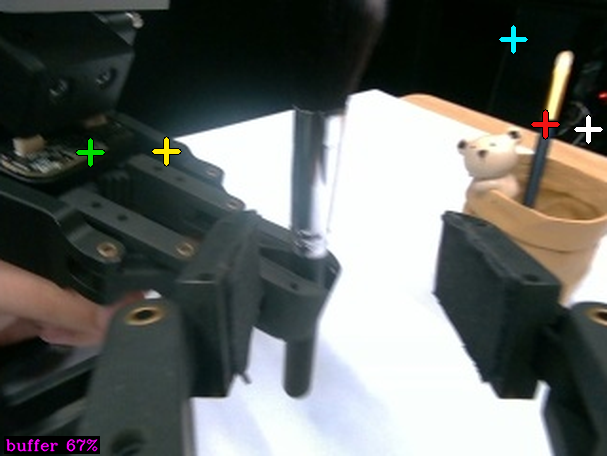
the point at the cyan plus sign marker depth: 127.1 centimeters.
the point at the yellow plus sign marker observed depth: 17.7 centimeters.
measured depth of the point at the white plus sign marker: 165.3 centimeters.
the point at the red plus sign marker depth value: 24.6 centimeters.
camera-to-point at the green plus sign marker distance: 15.2 centimeters.
